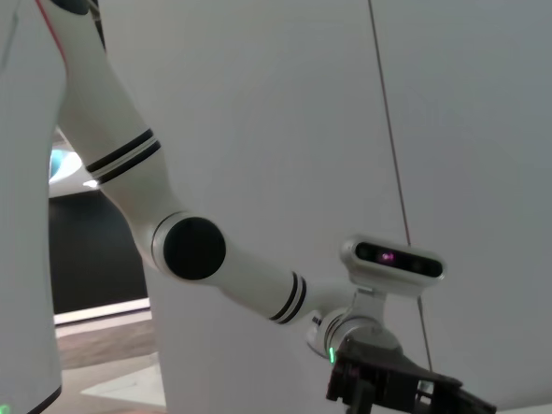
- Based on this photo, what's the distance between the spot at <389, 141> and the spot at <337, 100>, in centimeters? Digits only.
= 9.5
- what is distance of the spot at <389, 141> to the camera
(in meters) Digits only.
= 0.806
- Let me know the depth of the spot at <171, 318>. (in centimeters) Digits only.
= 79.8
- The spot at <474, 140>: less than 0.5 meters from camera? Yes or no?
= No.
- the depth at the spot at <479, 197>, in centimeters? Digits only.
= 82.7
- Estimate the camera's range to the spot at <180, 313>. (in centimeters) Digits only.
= 79.9
